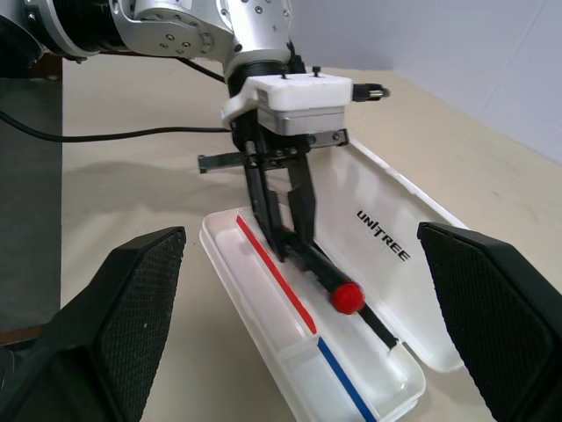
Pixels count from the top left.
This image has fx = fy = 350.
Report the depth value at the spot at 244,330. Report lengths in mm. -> 238 millimeters
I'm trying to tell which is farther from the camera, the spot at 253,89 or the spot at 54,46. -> The spot at 54,46
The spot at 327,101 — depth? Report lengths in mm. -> 180 millimeters
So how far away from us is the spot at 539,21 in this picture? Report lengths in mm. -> 658 millimeters
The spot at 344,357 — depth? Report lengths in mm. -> 234 millimeters
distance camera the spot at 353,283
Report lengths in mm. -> 206 millimeters
